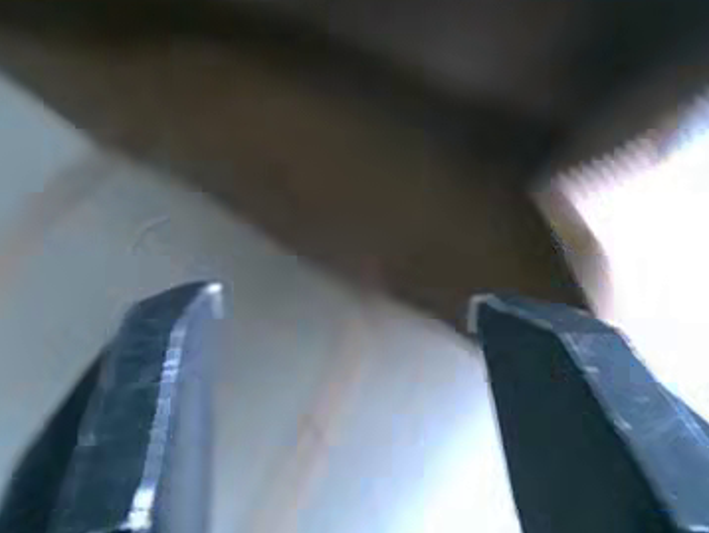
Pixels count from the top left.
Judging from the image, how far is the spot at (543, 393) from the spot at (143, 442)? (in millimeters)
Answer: Best guess: 41 mm.
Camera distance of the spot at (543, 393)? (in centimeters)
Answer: 8.2 cm.
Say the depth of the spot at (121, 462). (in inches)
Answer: About 2.4 in from the camera.
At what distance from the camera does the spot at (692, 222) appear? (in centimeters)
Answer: I'd estimate 26.5 cm.
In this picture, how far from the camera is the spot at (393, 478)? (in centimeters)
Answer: About 19.3 cm.
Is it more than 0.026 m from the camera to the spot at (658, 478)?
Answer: Yes
